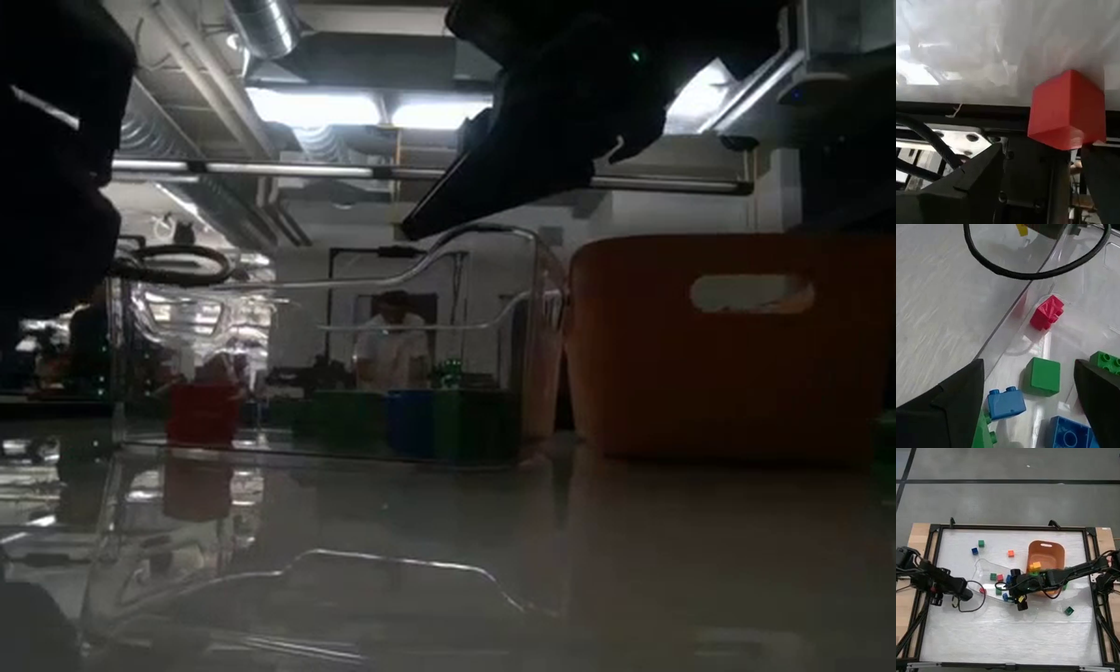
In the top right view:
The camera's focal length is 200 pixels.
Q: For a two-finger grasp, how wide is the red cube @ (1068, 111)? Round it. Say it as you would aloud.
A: four centimetres
